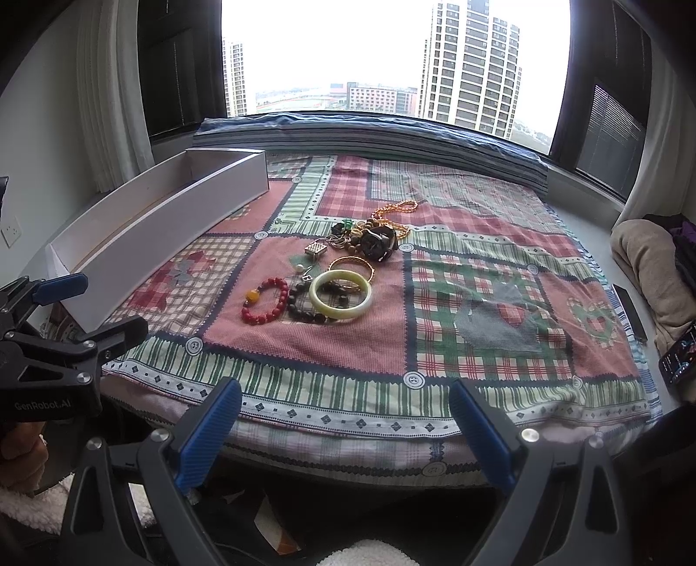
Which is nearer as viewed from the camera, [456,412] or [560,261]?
[456,412]

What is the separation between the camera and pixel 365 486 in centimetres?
22.6

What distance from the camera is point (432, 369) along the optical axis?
0.276 metres

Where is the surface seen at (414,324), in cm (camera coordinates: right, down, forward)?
(8.4, 2.8, 31.1)

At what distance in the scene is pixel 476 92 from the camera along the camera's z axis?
2.006ft

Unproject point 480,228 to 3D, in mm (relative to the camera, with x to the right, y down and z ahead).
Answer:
(270, -144, 468)

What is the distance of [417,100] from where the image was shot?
2.249ft

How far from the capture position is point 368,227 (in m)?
0.426

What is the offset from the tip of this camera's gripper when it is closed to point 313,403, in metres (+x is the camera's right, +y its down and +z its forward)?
(-0.030, 0.063, 0.117)

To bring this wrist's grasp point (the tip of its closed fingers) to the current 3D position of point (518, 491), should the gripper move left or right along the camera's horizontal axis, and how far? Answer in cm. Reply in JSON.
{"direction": "right", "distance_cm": 4.3}

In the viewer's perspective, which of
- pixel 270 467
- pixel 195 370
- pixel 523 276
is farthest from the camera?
pixel 523 276

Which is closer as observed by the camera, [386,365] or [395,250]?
[386,365]

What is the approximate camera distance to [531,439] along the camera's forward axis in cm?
6.1

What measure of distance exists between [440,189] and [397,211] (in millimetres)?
185

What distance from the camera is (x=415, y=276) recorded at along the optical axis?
373 mm

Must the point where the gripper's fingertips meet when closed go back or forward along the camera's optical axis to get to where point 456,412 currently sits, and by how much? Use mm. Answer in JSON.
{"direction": "back", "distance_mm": 25}

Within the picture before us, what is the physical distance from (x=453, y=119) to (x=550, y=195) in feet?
1.394

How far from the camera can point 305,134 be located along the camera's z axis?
27.06 inches

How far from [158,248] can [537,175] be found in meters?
1.019

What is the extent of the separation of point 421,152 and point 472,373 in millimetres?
658

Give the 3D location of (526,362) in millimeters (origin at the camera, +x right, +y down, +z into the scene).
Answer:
(231, 77, 276)

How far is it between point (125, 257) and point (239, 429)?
0.316 metres

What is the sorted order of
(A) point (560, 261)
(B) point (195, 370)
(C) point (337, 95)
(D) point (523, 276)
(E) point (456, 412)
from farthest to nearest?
(C) point (337, 95), (A) point (560, 261), (D) point (523, 276), (B) point (195, 370), (E) point (456, 412)

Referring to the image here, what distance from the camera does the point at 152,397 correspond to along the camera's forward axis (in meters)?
0.233

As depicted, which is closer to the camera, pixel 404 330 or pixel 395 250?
pixel 404 330

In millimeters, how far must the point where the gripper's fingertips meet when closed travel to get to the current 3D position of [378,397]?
137

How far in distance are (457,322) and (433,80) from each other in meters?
0.830
